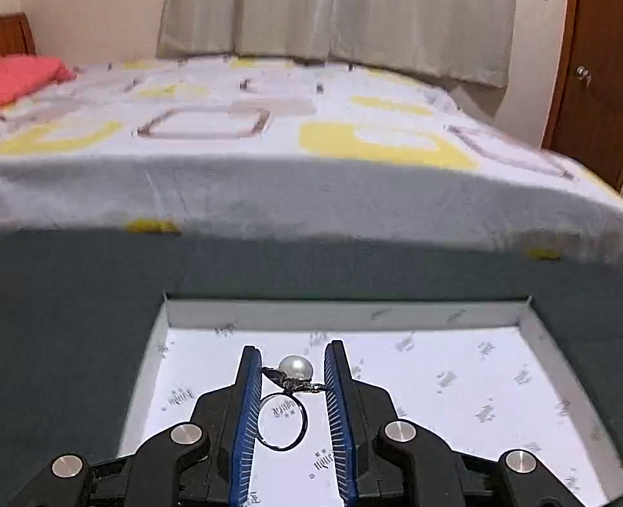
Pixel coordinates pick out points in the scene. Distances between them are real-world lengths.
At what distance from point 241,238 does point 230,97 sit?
49.0 centimetres

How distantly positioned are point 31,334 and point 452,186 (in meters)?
0.511

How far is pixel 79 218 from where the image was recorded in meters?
0.482

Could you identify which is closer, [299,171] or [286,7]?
[299,171]

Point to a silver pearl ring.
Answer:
[285,409]

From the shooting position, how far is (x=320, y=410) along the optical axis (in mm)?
255

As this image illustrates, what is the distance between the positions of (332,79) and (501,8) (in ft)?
3.527

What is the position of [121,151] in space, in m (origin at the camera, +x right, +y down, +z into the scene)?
(-0.263, -0.143, 0.494)

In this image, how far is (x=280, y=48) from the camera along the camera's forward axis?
1.593 meters

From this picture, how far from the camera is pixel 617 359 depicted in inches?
12.39

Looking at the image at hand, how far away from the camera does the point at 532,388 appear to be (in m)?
0.277

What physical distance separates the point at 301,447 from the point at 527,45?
215.2 centimetres

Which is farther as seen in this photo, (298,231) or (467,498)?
(298,231)

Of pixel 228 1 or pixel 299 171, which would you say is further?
pixel 228 1

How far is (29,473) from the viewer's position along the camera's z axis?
177mm

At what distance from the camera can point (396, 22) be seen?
152.6 centimetres

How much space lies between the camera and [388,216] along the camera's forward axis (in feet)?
1.645

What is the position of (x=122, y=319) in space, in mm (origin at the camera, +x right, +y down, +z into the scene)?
(-168, 59, 321)

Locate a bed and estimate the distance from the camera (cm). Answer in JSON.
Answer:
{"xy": [223, 148], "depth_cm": 50.8}

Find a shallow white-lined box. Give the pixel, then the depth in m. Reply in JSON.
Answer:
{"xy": [461, 398], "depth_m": 0.270}
